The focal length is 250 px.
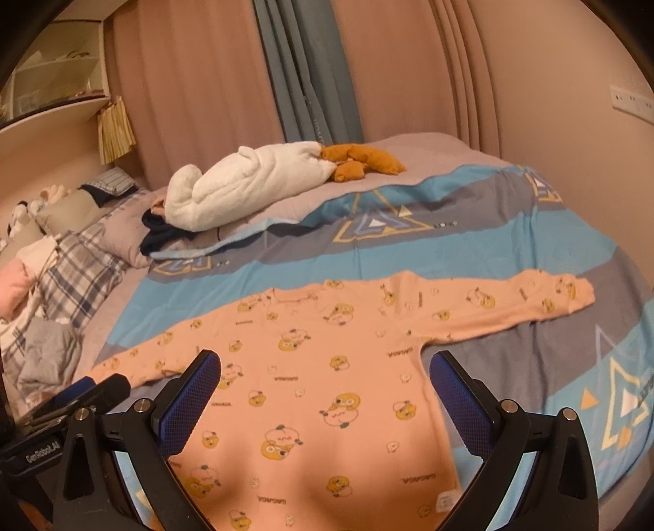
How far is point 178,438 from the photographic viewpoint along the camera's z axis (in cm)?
6.5

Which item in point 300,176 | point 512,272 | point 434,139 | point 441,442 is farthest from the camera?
point 434,139

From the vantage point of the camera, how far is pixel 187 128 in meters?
1.162

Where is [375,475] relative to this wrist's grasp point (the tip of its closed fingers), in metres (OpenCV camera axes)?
(0.047, 0.156, 0.061)

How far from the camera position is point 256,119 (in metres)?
1.163

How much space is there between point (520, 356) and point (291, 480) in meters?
0.306

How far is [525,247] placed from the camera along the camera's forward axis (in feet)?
1.233

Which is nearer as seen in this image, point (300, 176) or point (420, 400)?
point (420, 400)

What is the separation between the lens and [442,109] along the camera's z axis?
107.8cm

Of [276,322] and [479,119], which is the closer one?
[276,322]

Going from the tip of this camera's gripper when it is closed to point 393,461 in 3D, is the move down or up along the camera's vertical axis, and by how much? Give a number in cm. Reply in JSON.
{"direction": "down", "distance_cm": 14.5}

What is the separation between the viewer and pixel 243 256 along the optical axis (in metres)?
0.637

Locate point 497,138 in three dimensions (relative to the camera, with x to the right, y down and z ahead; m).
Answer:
(1.057, -0.877, 1.103)

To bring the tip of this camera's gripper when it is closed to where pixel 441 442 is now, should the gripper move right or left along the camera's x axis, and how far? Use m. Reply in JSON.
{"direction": "right", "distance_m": 0.116}

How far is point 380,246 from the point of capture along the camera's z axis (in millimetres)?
530

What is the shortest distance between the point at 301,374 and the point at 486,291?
30.9 cm

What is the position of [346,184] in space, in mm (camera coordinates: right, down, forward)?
(55, -268, 668)

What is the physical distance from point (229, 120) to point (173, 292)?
1126 millimetres

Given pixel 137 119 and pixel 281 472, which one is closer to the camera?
pixel 281 472

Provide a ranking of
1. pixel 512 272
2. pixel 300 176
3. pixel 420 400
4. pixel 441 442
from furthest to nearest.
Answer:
1. pixel 300 176
2. pixel 512 272
3. pixel 420 400
4. pixel 441 442

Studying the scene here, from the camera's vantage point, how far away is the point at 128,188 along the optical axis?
1.085m

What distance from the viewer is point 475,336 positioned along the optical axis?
11.47 inches

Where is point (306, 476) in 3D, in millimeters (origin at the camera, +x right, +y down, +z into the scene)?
(-20, 203, 203)

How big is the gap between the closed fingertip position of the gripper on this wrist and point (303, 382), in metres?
0.203

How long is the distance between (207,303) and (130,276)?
1.923ft

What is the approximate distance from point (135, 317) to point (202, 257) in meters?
0.286

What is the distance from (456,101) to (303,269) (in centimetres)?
138.8
